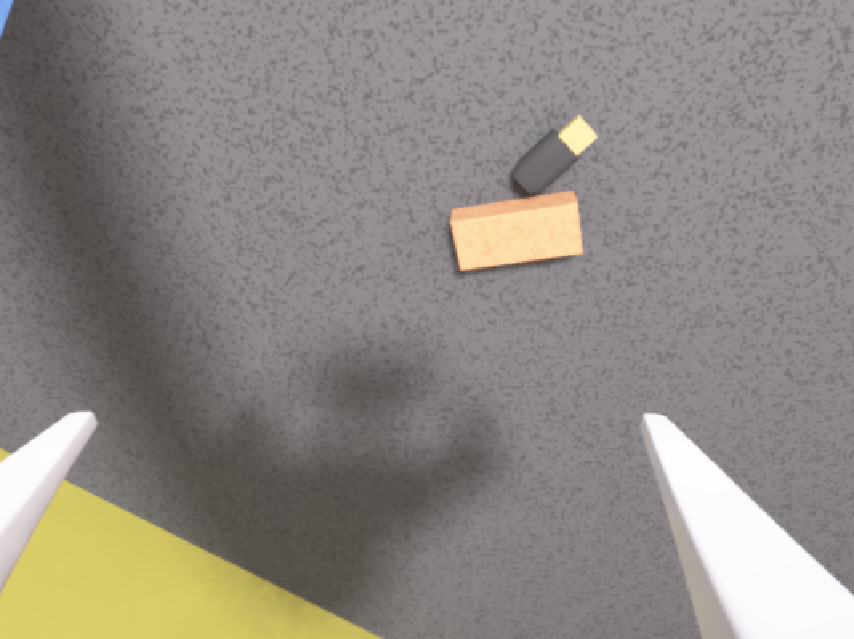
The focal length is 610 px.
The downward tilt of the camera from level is 57 deg.
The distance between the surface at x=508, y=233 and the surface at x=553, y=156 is 4.3 centimeters.
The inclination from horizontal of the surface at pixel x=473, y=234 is 0 deg.
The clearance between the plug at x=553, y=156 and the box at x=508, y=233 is 0.5 centimeters.
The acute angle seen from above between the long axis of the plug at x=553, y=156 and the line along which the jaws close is 46 deg.
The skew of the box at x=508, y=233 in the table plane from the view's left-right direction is 12 deg.
